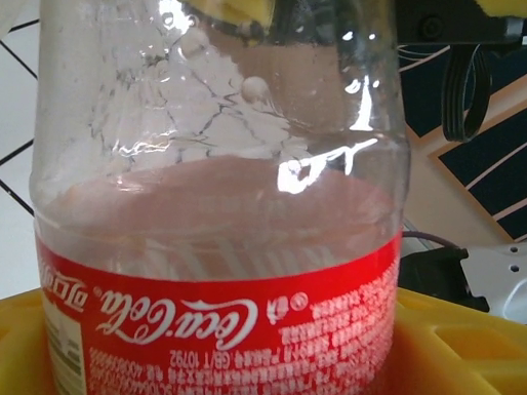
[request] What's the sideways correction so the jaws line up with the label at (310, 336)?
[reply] 0.012 m right
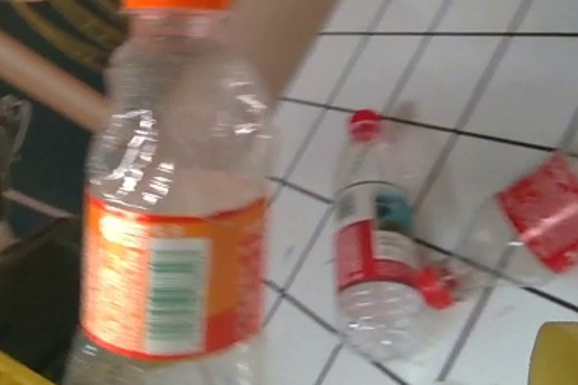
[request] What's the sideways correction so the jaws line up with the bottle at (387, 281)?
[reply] 0.111 m right
